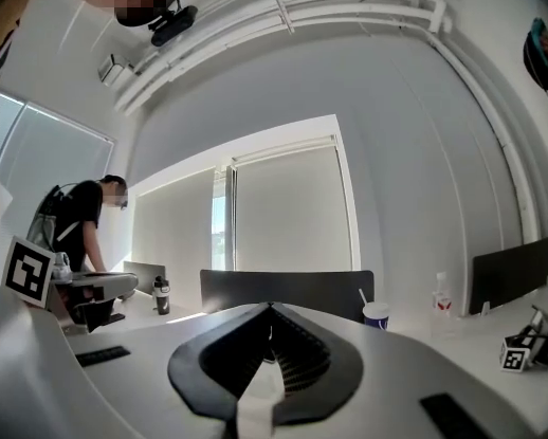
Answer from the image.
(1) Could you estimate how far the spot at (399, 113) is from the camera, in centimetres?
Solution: 64.2 centimetres
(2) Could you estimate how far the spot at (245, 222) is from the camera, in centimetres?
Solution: 101.8 centimetres
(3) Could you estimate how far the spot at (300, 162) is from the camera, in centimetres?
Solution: 96.6 centimetres
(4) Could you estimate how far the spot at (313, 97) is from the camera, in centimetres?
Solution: 80.7 centimetres
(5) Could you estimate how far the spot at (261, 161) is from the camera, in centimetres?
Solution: 106.1 centimetres
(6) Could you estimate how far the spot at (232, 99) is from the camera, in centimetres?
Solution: 103.5 centimetres
